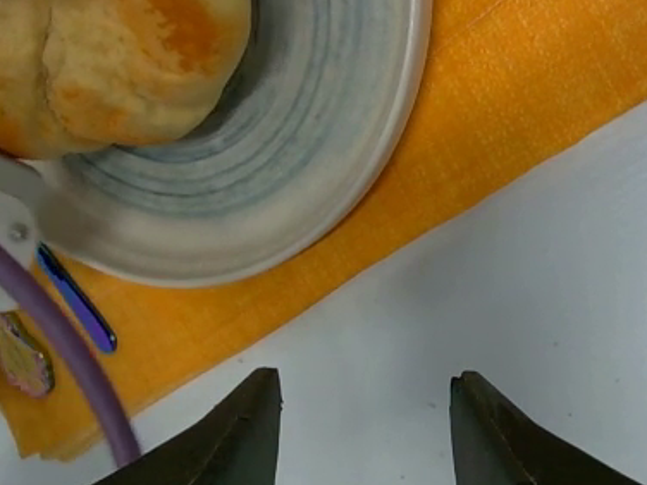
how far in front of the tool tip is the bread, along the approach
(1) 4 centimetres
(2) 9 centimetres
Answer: 2
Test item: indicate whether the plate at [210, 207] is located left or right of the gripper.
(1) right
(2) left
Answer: 2
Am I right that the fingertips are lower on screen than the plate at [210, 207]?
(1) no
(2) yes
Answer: 2
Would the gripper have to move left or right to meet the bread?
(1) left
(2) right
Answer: 1
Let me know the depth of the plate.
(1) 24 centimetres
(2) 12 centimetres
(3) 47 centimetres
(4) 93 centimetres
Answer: 1
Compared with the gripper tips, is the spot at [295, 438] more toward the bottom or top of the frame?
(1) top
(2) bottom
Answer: 2
